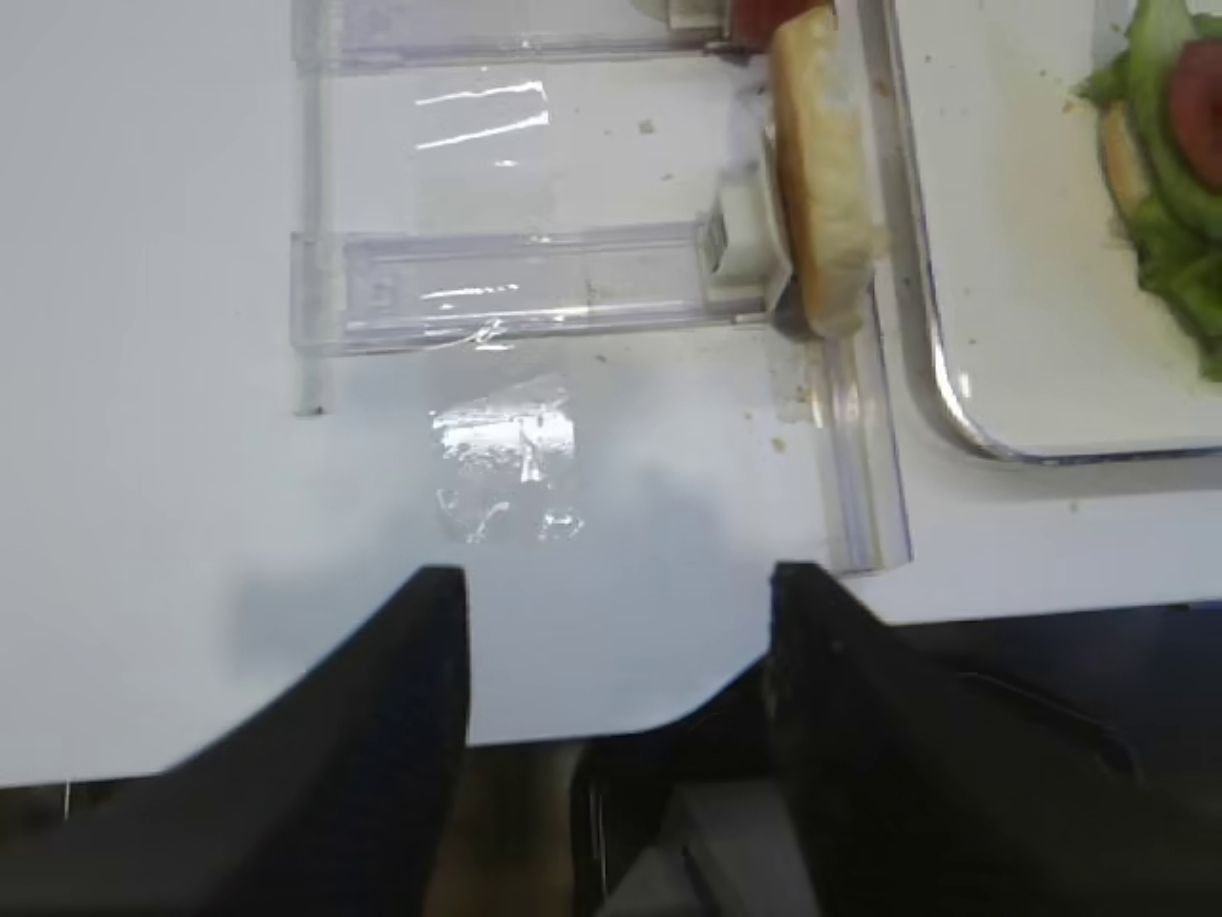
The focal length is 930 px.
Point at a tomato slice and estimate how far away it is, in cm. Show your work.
Pixel: (1190, 138)
Edge pixels: (1195, 42), (1195, 174)
Span in the image = 174 - 42 = 132 px
Real span ≈ 4.4 cm
Depth = focal length · real span / span in the image = 930 · 4.4 / 132 = 31.0 cm
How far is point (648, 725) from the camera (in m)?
0.28
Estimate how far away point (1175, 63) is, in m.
0.30
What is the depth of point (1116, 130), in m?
0.32
